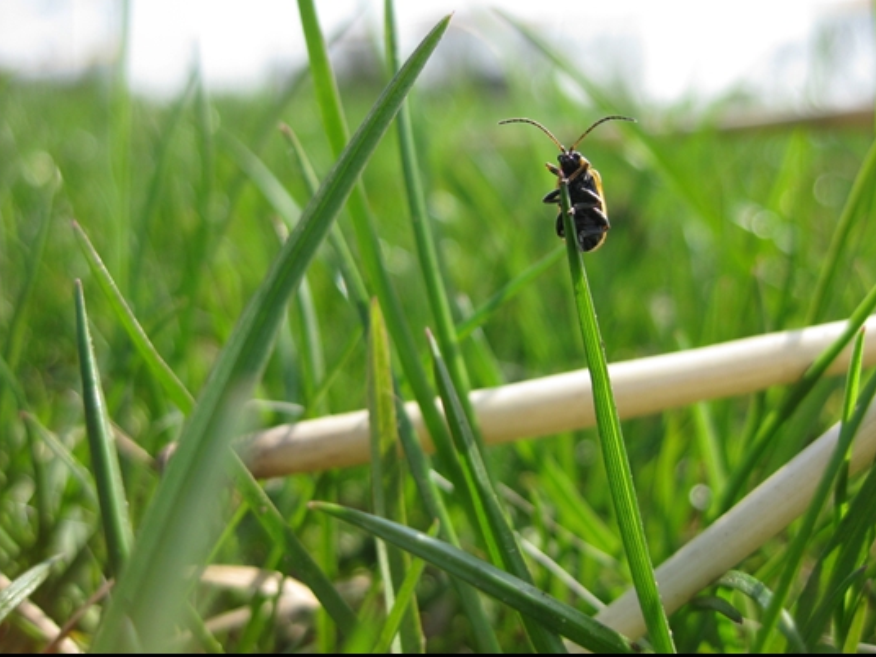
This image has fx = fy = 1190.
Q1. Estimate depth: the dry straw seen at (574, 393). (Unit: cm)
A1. I'd say 7.8 cm.

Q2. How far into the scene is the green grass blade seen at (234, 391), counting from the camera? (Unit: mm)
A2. It's about 56 mm away.

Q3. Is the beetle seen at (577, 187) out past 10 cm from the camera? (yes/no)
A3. no

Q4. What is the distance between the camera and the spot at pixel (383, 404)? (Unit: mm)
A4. About 71 mm from the camera.

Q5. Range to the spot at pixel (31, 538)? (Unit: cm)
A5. 9.2 cm from the camera.

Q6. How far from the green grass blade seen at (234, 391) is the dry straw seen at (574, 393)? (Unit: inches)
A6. I get 1.1 in.

